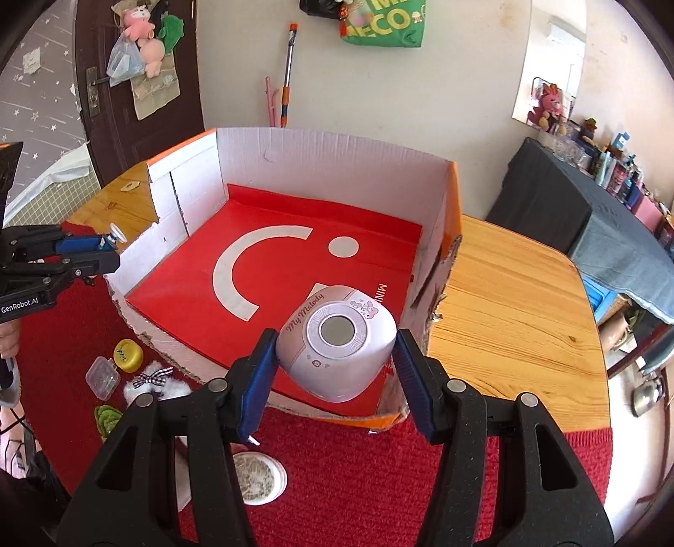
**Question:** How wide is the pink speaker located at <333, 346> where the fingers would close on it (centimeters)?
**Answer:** approximately 4.2 cm

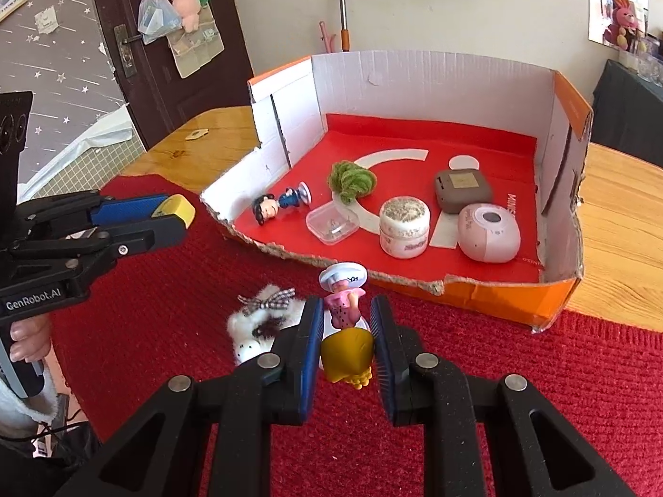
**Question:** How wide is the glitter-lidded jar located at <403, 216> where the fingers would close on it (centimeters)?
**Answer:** approximately 3.4 cm

